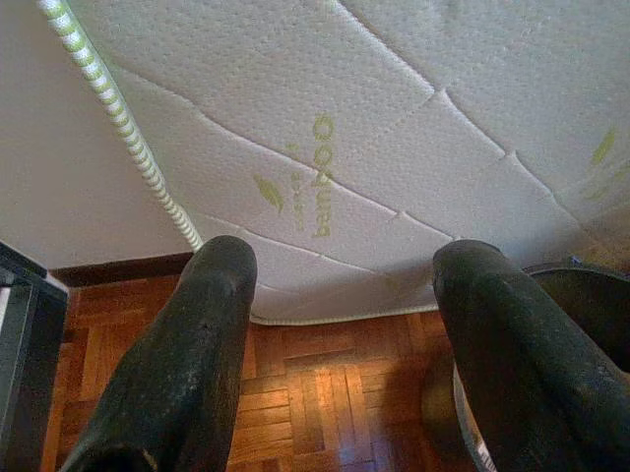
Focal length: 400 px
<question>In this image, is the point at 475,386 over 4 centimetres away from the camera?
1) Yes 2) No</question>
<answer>1)</answer>
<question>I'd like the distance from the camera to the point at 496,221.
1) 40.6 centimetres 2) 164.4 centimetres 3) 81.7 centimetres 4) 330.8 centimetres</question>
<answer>1)</answer>
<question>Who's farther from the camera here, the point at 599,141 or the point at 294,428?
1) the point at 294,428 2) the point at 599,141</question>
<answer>1)</answer>
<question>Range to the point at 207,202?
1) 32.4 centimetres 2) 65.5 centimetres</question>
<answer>1)</answer>
